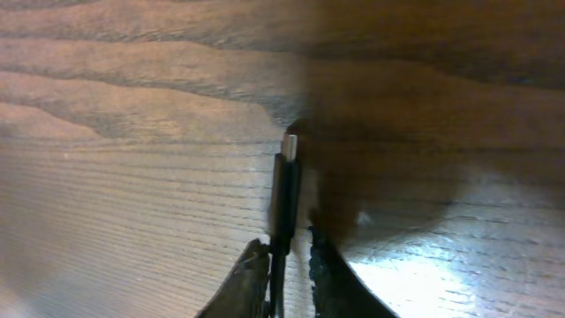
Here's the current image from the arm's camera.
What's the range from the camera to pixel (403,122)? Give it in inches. 2.8 inches
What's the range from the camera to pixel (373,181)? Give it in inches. 3.2 inches
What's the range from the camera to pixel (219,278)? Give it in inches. 5.0 inches
